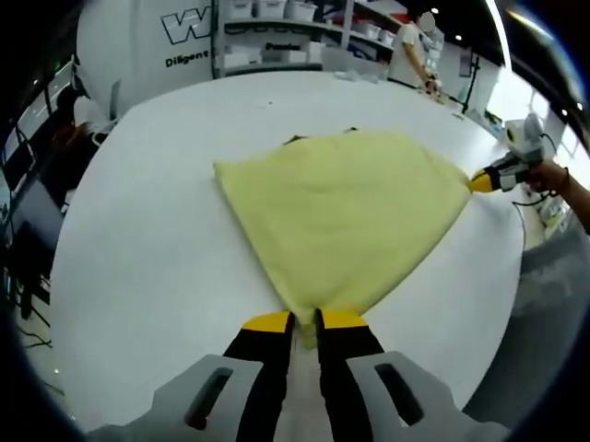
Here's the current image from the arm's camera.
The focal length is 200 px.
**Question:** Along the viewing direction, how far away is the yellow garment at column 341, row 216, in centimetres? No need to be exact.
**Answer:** approx. 17 cm

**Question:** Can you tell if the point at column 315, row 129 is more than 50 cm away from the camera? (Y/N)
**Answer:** N

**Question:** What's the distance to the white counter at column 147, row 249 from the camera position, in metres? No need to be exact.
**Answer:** approx. 0.14 m

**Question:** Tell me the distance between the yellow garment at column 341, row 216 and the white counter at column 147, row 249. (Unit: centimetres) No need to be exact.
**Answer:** approx. 19 cm

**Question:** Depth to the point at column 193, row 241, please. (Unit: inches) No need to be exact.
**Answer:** approx. 6 in

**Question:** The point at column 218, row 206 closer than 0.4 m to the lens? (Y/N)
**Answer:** Y

